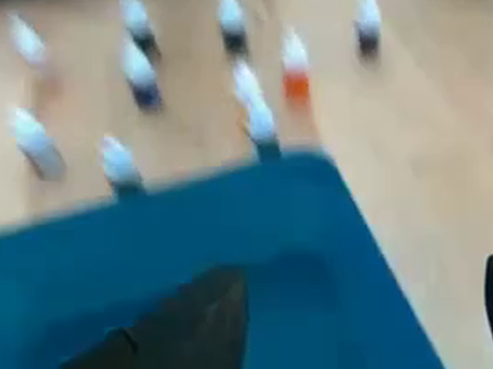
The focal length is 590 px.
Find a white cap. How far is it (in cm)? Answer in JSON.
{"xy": [136, 63], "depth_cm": 41.4}
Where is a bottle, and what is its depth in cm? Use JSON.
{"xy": [35, 143], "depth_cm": 37.2}
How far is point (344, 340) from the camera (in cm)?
30.2
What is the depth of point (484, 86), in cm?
43.8
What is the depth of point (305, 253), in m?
0.341
